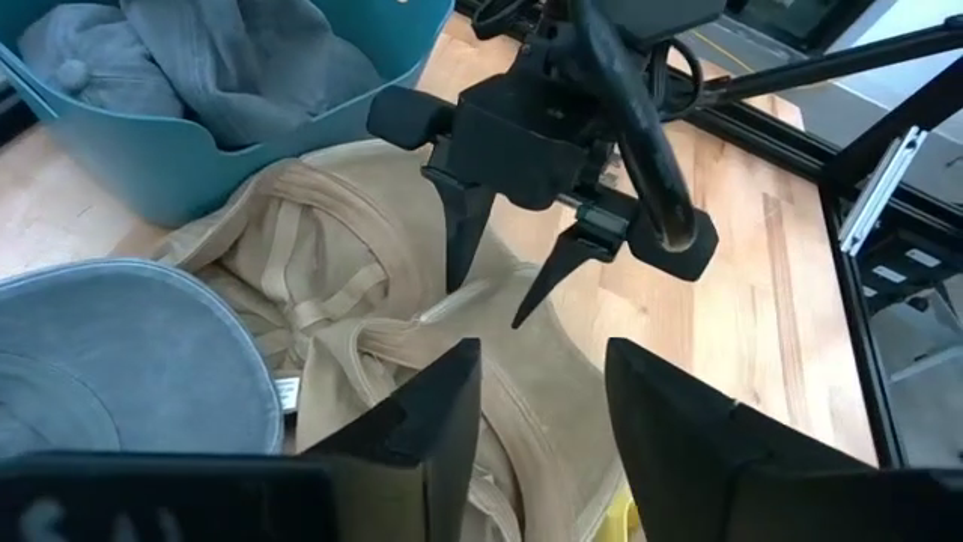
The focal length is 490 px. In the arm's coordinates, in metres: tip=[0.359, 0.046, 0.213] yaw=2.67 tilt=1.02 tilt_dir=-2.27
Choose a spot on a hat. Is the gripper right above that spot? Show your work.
Hat: at (136, 374)
Spot straight below the gripper: (376, 523)
Gap right in the image ≈ -0.132 m
Gap up in the image ≈ 0.054 m
Image right, in the arm's axes = (cos(yaw), sin(yaw)) = (cos(2.67), sin(2.67)) = (-0.891, 0.454)
Image up, in the arm's axes = (-sin(yaw), cos(yaw)) = (-0.454, -0.891)
Move = gap right * image right + gap up * image up = -0.132 * (-0.891, 0.454) + 0.054 * (-0.454, -0.891) = (0.093, -0.108) m
Target = tip + move = (0.359, 0.046) + (0.093, -0.108) = (0.452, -0.062) m
Distance to move = sqrt(0.093^2 + (-0.108)^2) = 0.143 m
Lined up (within 0.02 m)? 0.143 >= 0.02, so no
